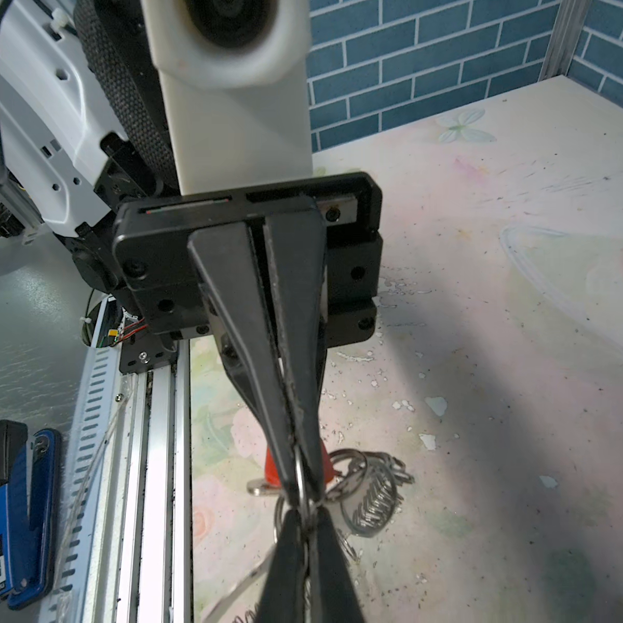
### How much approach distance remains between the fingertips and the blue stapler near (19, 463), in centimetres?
18.5cm.

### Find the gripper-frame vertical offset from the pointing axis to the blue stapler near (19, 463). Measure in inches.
Down: 7.1in.

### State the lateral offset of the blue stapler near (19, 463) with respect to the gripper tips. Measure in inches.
Left: 11.0in.

